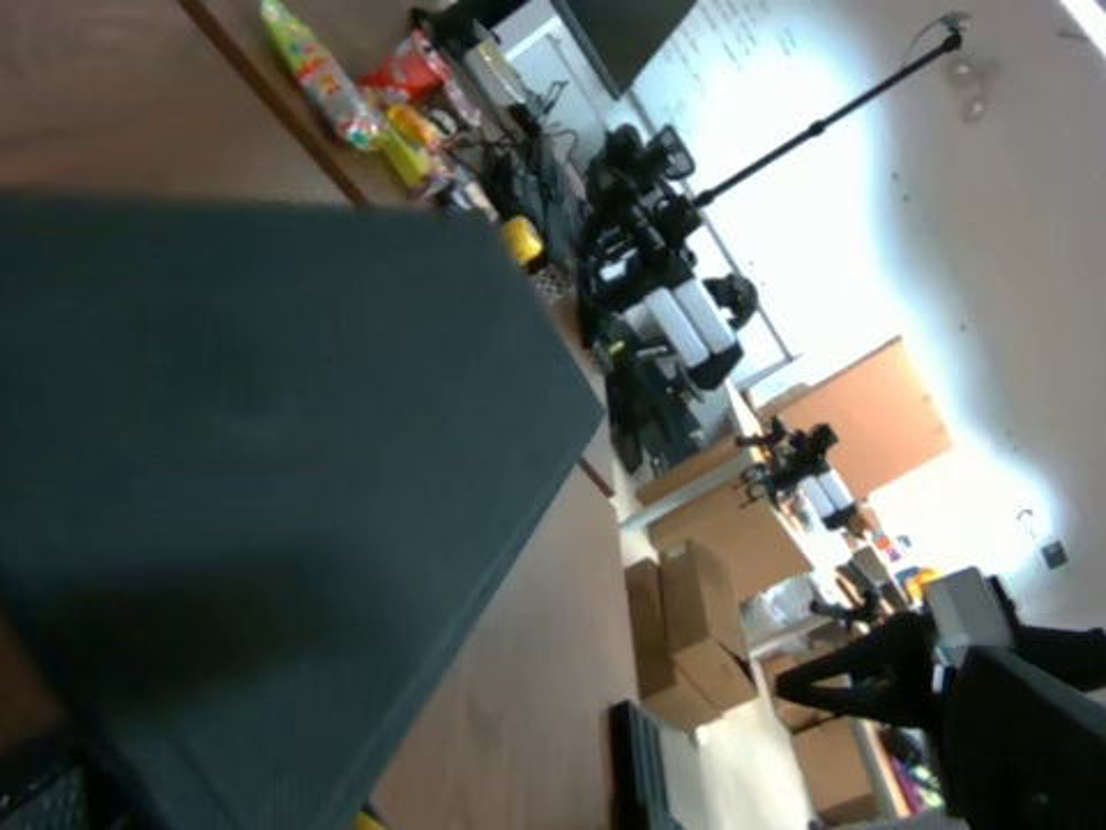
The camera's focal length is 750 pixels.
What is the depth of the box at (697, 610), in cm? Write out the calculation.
Actual size ≈ 65.3 cm
Edge pixels: (683, 546), (721, 710)
Size in pixels = √((721 - 683)² + (710 - 546)²) = 168 px
Depth = focal length · actual size / size in pixels = 750 · 65.3 / 168 = 291.5 cm
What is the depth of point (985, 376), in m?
4.012
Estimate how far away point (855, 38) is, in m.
3.140
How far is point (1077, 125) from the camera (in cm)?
345.4
